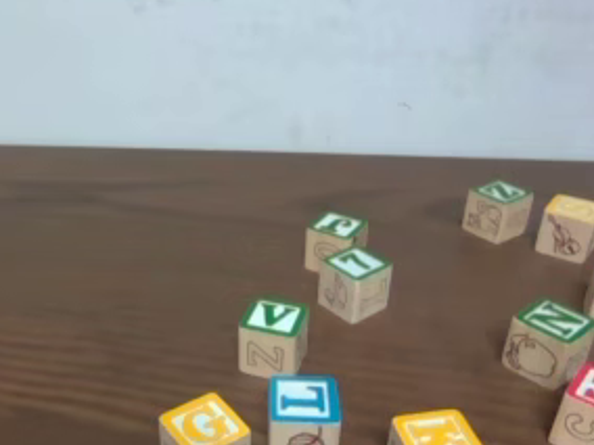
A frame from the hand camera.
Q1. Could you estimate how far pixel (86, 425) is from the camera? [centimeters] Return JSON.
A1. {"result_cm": 31.8}

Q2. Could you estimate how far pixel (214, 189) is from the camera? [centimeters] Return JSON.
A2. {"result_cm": 55.6}

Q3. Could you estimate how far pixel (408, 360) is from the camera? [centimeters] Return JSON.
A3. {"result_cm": 37.9}

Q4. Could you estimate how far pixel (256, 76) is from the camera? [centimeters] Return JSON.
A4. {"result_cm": 59.8}

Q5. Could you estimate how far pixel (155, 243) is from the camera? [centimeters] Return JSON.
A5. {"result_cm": 47.7}

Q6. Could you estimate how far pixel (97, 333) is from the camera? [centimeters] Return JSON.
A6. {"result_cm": 38.3}

